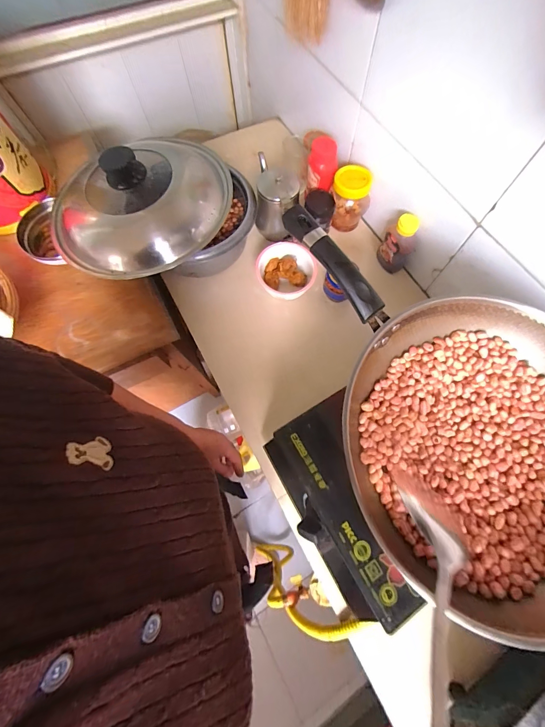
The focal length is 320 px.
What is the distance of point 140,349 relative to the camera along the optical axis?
665mm

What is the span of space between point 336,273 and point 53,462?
33.2cm

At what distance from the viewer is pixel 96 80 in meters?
0.892

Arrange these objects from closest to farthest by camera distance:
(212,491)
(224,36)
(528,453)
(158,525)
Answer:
(158,525)
(212,491)
(528,453)
(224,36)

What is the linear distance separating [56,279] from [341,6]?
0.747 meters

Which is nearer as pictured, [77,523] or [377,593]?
[77,523]

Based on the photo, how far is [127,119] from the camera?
107.0 centimetres

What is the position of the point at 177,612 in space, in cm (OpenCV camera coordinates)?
(-5.8, 15.5, 23.1)

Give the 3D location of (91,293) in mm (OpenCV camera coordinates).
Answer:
(-374, -153, 698)

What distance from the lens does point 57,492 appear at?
211mm

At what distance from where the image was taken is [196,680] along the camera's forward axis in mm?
225

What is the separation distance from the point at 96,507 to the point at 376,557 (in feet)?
1.298

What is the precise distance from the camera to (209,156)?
65.3 cm

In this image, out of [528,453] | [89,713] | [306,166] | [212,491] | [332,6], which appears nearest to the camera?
[89,713]

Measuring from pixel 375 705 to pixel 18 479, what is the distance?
1.440m

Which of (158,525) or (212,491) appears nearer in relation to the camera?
(158,525)

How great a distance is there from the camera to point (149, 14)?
2.376ft

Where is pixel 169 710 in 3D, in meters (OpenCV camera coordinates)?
(-0.055, 0.190, 0.209)

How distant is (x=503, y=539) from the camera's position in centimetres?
38.1

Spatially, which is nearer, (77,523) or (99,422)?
(77,523)

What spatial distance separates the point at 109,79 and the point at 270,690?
1.921 metres

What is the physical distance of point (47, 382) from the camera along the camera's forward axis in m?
0.249

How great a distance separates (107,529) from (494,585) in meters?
0.381
